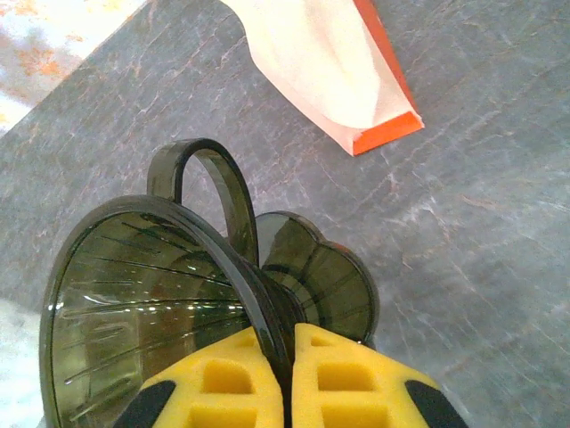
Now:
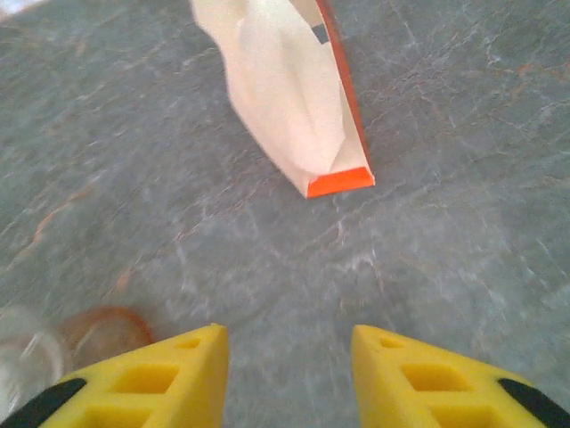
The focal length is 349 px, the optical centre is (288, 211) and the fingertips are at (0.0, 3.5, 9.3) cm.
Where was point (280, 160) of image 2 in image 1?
[320, 120]
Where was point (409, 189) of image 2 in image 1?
[464, 124]
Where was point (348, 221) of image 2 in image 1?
[400, 171]
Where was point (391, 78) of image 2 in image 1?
[428, 13]
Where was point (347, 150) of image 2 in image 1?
[387, 96]
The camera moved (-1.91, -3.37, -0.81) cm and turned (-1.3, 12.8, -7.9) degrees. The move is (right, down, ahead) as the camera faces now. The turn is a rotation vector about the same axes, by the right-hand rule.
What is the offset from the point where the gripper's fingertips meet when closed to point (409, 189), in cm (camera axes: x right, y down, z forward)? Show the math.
Same point in image 1: (464, 124)
Lens distortion: small
Without the rotation = (464, 124) rotated by (1.3, -12.8, 7.9) degrees = (385, 141)
Parallax in y = 141 - 189 = -48 px
Pixels from centre = 141 - 211 = -70 px
Depth = (focal length × move down - pixels from centre × move ahead) / parallax = (349 × (-3.37) - (-70) × (-0.81)) / (-48) = (-1176.13 - 56.7) / (-48) = -1232.83 / (-48) = 25.7 cm
Right of the camera = (x - centre x) × depth / focal length = (409 - 288) × 25.7 / 349 = 8.9 cm
Down from the camera = (y - centre y) × depth / focal length = (189 - 211) × 25.7 / 349 = -1.6 cm
Offset = (right, down, depth) - fingertips = (8.9, -1.6, 25.7) - (0.0, 3.5, 9.3) = (8.9, -5.1, 16.4) cm
Would the fingertips close on that exact spot? no
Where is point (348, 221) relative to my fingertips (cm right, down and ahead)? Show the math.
Same point in image 1: (400, 171)
Lens distortion: small
Without the rotation = (400, 171) rotated by (1.3, -12.8, 7.9) degrees = (324, 175)
Parallax in y = 175 - 221 = -46 px
Pixels from centre = 175 - 211 = -36 px
Depth = (focal length × move down - pixels from centre × move ahead) / parallax = (349 × (-3.37) - (-36) × (-0.81)) / (-46) = (-1176.13 - 29.16) / (-46) = -1205.29 / (-46) = 26.2 cm
Right of the camera = (x - centre x) × depth / focal length = (348 - 288) × 26.2 / 349 = 4.5 cm
Down from the camera = (y - centre y) × depth / focal length = (221 - 211) × 26.2 / 349 = 0.8 cm
Offset = (right, down, depth) - fingertips = (4.5, 0.8, 26.2) - (0.0, 3.5, 9.3) = (4.5, -2.7, 16.9) cm
Would the fingertips close on that exact spot? no
